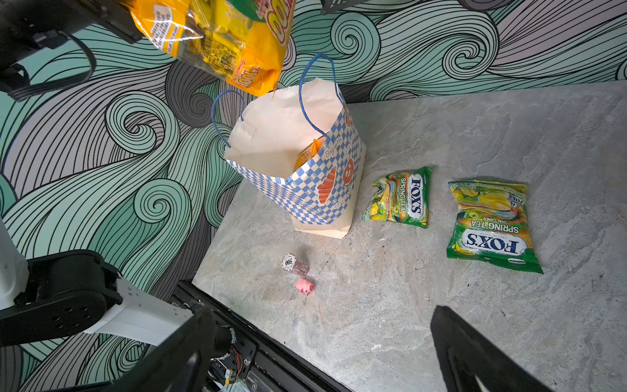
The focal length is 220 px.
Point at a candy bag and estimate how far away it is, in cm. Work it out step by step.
Pixel: (490, 234)
Edges: (494, 264), (497, 182)
Apparent size = √((497 − 494)² + (264 − 182)²) = 82 px
True size ≈ 15.1 cm
Depth = focal length × true size / apparent size = 220 × 15.1 / 82 = 40.5 cm
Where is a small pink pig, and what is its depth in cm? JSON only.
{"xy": [303, 285], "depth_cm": 53.0}
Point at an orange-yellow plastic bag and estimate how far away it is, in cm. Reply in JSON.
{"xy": [229, 37], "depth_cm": 19.7}
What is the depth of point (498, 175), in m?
0.476
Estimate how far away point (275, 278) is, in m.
0.604
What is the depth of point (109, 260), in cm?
60.4
